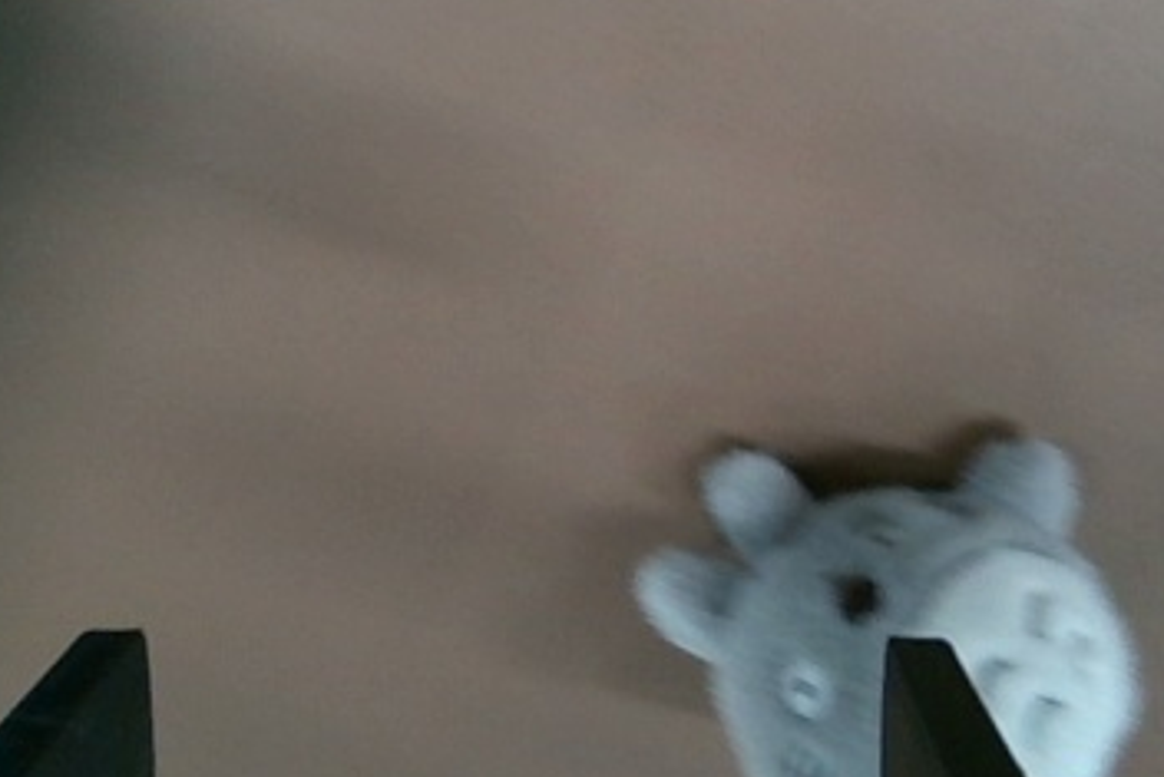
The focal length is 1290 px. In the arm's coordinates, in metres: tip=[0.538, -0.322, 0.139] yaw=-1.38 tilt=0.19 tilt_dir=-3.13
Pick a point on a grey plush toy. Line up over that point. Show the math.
Grey plush toy: pixel (970, 563)
Where the gripper would land: (571, 330)
Error right in the picture ≈ 0.085 m
Error up in the picture ≈ -0.037 m
Picture right, in the arm's axes = (cos(yaw), sin(yaw)) = (cos(-1.38), sin(-1.38)) = (0.190, -0.982)
Picture up, in the arm's axes = (-sin(yaw), cos(yaw)) = (0.982, 0.190)
Move = error right × picture right + error up × picture up = 0.085 × (0.190, -0.982) + (-0.037) × (0.982, 0.190) = (-0.020, -0.090) m
Target = tip + move = (0.538, -0.322) + (-0.020, -0.090) = (0.518, -0.412) m
Length of the move = √((-0.020)² + (-0.090)²) = 0.092 m
Lined up already (within 0.02 m)? 0.092 ≥ 0.02, so no
